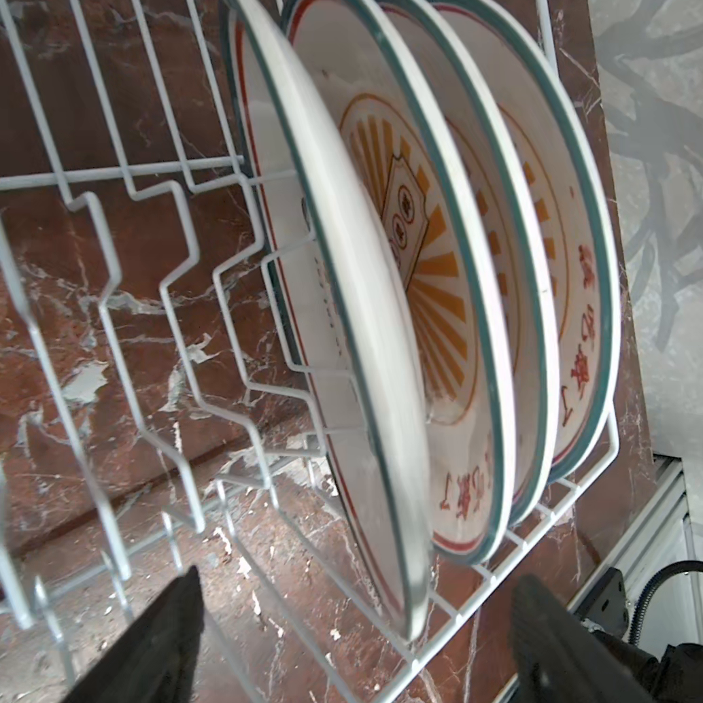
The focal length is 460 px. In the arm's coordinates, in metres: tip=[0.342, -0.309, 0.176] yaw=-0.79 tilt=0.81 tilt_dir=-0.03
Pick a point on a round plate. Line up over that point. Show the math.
Round plate: at (337, 275)
Spot straight below the gripper: (146, 470)
Offset right in the picture ≈ -0.013 m (measured parallel to the ground, though from here the point appears right of the landing spot)
Offset up in the picture ≈ 0.061 m
Picture right, in the arm's axes = (cos(yaw), sin(yaw)) = (cos(-0.79), sin(-0.79)) = (0.704, -0.710)
Picture up, in the arm's axes = (-sin(yaw), cos(yaw)) = (0.710, 0.704)
Move = offset right × picture right + offset up × picture up = -0.013 × (0.704, -0.710) + 0.061 × (0.710, 0.704) = (0.034, 0.052) m
New position = tip + move = (0.342, -0.309) + (0.034, 0.052) = (0.376, -0.257) m
Length of the move = √(0.034² + 0.052²) = 0.062 m
Lined up before the move (within 0.02 m)? 0.062 ≥ 0.02, so no
